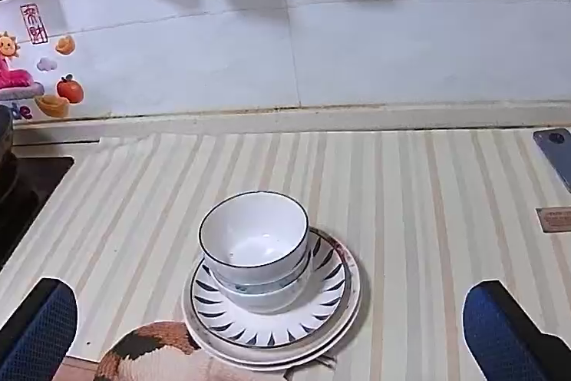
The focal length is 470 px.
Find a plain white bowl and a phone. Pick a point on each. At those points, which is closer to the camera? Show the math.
Plain white bowl: at (252, 237), depth ~ 52.6 cm
Phone: at (559, 147), depth ~ 66.0 cm
Comparison: 52.6 < 66.0
Answer: plain white bowl
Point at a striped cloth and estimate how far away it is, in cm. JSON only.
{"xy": [435, 213], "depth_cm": 61.5}
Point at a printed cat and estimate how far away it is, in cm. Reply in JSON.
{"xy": [158, 362], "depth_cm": 48.6}
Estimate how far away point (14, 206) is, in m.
0.759
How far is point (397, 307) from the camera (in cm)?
50.5
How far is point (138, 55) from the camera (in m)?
0.791
